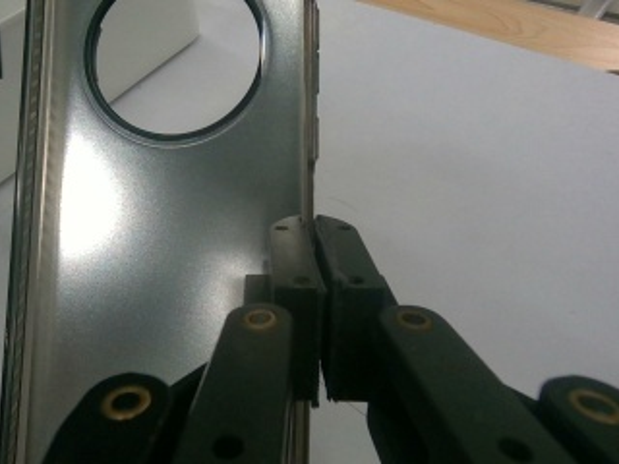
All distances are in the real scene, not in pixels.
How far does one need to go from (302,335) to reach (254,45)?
0.34 metres

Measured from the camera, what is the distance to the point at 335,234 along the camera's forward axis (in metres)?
0.09

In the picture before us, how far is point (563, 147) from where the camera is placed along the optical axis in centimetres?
28.5

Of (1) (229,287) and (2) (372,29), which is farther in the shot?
(2) (372,29)

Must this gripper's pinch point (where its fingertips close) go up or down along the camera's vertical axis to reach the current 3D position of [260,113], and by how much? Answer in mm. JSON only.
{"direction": "up", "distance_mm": 35}

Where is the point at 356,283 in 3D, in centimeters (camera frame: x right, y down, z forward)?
(0.8, 0.9, 7.7)

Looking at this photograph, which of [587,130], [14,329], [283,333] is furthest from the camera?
[587,130]

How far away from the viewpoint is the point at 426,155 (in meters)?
0.28

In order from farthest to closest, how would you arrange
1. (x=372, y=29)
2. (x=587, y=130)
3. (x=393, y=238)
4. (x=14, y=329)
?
1. (x=372, y=29)
2. (x=587, y=130)
3. (x=393, y=238)
4. (x=14, y=329)

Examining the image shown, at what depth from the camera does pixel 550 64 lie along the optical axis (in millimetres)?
330

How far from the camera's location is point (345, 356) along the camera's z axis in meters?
0.08

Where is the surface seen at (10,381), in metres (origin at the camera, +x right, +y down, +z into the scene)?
(-0.065, 0.033, 0.085)

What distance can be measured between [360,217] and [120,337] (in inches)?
7.36

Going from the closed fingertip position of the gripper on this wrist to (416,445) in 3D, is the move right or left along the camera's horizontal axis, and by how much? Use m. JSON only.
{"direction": "right", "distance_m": 0.017}

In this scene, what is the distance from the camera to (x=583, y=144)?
0.936 ft

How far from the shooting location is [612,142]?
0.938ft

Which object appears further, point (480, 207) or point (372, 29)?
point (372, 29)

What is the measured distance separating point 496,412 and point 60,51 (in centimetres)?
11.2

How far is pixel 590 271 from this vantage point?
0.24 metres

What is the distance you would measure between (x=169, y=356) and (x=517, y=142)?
0.894ft

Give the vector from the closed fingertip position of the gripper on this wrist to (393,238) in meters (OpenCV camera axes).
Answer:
(0.050, -0.002, 0.138)

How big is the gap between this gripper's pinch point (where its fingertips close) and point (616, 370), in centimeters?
18.2

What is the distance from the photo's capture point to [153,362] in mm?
91

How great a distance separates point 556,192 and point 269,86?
224 mm

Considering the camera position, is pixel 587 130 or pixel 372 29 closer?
pixel 587 130

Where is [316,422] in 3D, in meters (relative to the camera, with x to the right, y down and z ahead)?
(0.003, 0.089, 0.197)

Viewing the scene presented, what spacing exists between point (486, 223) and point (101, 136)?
22.1 cm
